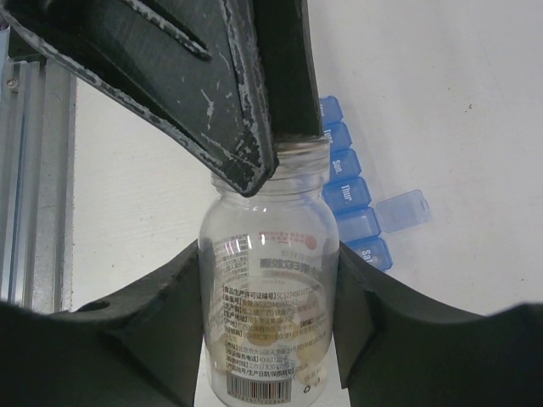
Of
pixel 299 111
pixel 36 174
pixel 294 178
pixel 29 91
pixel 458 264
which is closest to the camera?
pixel 294 178

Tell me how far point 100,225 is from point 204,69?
289mm

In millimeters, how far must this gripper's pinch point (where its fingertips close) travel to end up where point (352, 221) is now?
153

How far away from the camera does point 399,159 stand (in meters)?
0.319

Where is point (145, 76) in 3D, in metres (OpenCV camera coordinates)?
(-0.034, -0.034, 0.087)

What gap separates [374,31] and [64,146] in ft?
1.184

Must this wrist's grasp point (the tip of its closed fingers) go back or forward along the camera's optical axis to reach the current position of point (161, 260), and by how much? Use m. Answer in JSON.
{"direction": "forward", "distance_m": 0.157}

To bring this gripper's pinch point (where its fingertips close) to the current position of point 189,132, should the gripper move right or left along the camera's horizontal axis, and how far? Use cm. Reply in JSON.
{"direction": "left", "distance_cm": 2.0}

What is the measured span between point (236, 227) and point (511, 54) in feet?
1.286

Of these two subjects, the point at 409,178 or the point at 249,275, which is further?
the point at 409,178

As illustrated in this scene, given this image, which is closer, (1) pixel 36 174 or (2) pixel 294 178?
(2) pixel 294 178

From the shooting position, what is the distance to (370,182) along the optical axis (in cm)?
31.4

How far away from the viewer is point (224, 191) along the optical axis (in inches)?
4.17

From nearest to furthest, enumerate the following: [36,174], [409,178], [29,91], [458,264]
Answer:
[458,264], [409,178], [36,174], [29,91]

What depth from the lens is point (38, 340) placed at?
0.139ft

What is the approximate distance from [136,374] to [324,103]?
0.957 ft

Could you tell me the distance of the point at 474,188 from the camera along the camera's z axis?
306 millimetres

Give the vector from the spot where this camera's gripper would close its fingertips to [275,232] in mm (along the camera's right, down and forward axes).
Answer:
(2, -9, -47)

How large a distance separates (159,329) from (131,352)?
0.016 metres

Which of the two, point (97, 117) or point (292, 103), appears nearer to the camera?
point (292, 103)

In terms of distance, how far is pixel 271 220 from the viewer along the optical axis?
103mm

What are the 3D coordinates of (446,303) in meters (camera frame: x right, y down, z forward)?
(0.149, 0.083, 0.280)

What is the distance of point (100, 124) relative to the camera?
352 millimetres

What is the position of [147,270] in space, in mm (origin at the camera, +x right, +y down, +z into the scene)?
(-117, 60, 305)

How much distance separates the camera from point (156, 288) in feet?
0.288

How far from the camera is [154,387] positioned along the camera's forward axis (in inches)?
2.99
